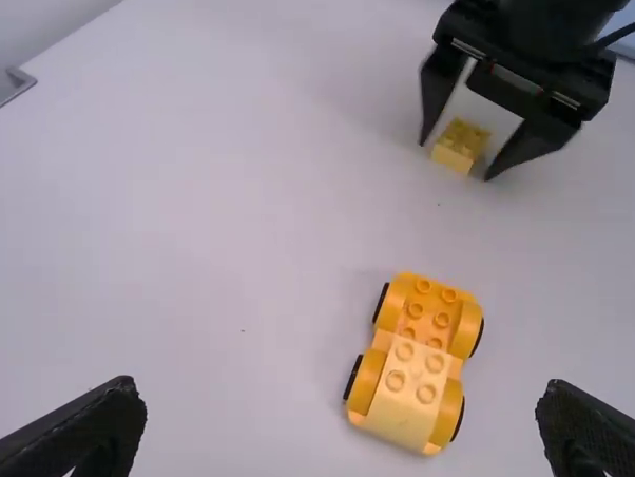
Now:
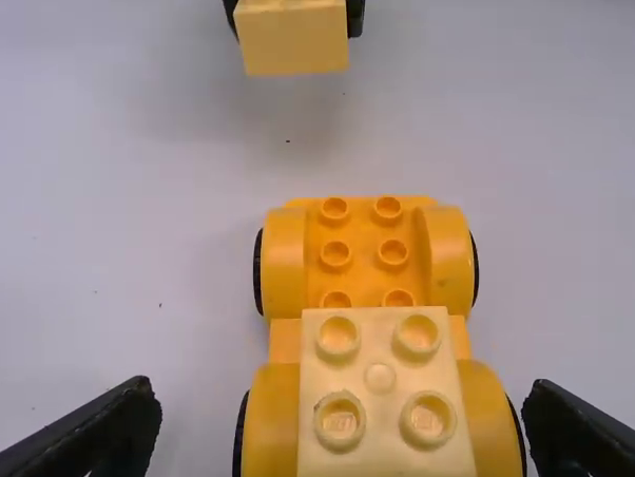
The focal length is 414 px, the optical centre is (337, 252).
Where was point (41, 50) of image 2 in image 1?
[309, 94]
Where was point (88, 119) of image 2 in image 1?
[331, 154]
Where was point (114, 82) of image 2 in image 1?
[348, 132]
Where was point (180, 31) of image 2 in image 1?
[391, 103]
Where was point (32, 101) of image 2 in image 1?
[302, 132]
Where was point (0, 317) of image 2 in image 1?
[284, 254]
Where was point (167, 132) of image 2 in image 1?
[373, 176]
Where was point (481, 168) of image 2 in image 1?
[542, 257]
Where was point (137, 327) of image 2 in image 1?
[345, 281]
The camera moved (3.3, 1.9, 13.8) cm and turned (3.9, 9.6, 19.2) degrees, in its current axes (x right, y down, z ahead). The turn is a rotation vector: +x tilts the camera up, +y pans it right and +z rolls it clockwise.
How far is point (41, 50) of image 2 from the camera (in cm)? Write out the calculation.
Match in image 1: (309, 94)
Lens distortion: small
Corrected for the turn = (309, 94) rotated by (-3.9, -9.6, -19.2) degrees = (193, 150)
Parallax in x = 193 - 41 = 152 px
Pixels from centre = 193 - 337 = -144 px
Depth = (focal length * move right - pixels from centre * move ahead) / parallax = (414 * 3.3 - (-144) * 13.8) / 152 = (1366.2 - (-1987.2)) / 152 = 3353.4 / 152 = 22.1 cm
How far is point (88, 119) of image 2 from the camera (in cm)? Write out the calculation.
Match in image 1: (331, 154)
Lens distortion: small
Corrected for the turn = (331, 154) rotated by (-3.9, -9.6, -19.2) degrees = (235, 200)
Parallax in x = 235 - 88 = 147 px
Pixels from centre = 235 - 337 = -102 px
Depth = (focal length * move right - pixels from centre * move ahead) / parallax = (414 * 3.3 - (-102) * 13.8) / 147 = (1366.2 - (-1407.6)) / 147 = 2773.8 / 147 = 18.9 cm
